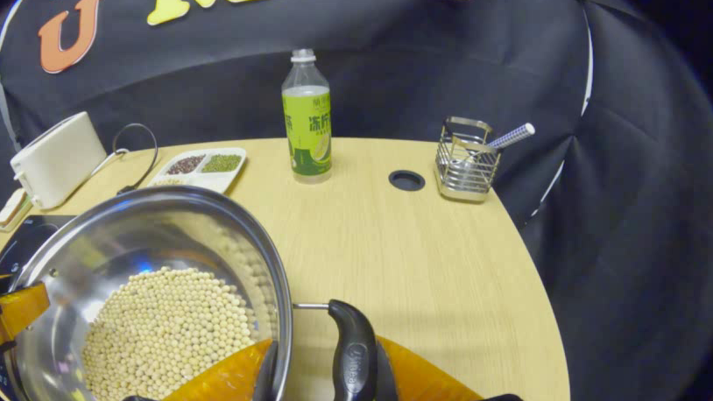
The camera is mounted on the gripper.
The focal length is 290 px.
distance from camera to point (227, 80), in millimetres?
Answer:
541 mm
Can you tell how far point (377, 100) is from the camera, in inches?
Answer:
24.2 in
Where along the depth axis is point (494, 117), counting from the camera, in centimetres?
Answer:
64.1 cm
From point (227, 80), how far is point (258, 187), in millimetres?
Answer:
355 mm
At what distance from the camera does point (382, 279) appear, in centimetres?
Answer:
28.0 cm
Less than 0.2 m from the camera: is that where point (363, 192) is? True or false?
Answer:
false
